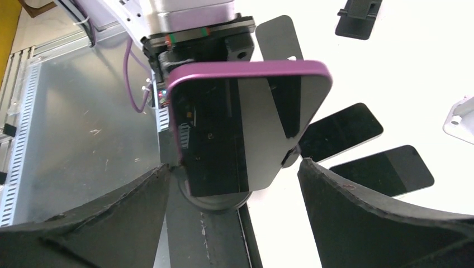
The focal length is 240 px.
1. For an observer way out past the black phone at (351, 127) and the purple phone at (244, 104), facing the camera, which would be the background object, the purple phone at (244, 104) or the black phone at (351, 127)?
The purple phone.
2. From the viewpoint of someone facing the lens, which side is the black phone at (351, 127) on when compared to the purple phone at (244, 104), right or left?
Left.
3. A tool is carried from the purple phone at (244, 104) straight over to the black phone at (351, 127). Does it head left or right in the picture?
Right.
